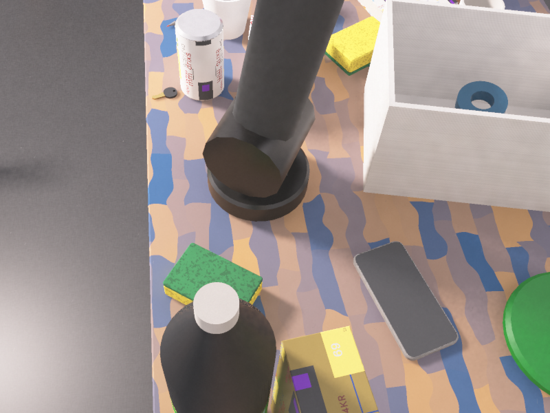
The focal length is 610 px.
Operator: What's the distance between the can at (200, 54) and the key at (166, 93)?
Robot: 0.107 m
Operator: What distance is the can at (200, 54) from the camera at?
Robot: 0.845 m
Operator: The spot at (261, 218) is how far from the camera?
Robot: 0.798 m
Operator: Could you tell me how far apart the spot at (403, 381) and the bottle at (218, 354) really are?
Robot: 0.349 m
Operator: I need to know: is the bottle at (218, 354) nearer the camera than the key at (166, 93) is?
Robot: Yes
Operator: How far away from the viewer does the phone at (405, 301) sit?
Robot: 0.746 m
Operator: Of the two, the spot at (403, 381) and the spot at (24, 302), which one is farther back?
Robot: The spot at (24, 302)
